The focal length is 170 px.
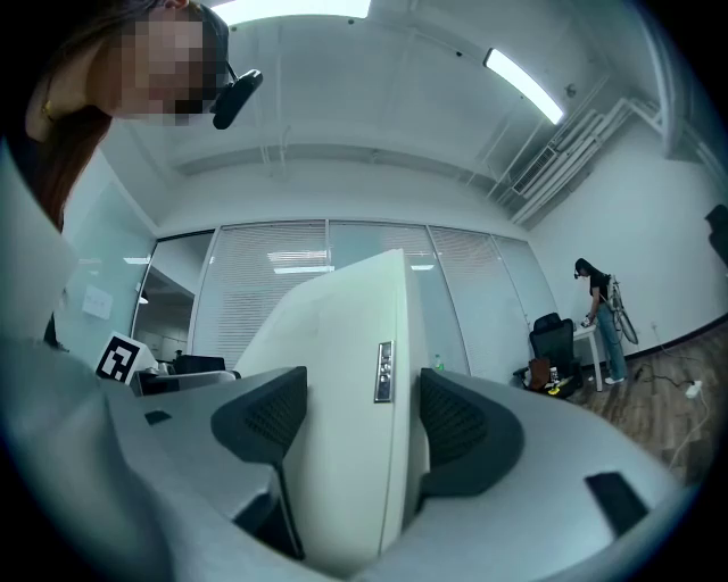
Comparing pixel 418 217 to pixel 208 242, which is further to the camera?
pixel 418 217

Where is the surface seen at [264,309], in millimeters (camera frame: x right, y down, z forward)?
(-736, 163, 1151)

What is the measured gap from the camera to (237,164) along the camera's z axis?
166.1 centimetres

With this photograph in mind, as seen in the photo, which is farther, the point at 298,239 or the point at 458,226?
the point at 458,226

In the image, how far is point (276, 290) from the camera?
1.228 m

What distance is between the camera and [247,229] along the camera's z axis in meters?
1.397

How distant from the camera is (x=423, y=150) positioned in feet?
5.962

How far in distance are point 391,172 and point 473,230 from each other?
1.359 metres

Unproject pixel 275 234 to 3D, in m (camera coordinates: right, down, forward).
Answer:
(-0.810, -0.483, 1.426)

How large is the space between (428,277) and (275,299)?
1306 millimetres

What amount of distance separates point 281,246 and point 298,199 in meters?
0.604

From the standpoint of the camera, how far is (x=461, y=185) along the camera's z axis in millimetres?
2387

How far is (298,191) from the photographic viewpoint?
5.451 ft

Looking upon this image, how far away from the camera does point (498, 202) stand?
2.488m

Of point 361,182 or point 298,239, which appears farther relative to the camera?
point 361,182

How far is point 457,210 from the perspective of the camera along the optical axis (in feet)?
6.675

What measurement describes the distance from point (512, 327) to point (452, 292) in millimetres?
851

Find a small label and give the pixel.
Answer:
(385, 373)
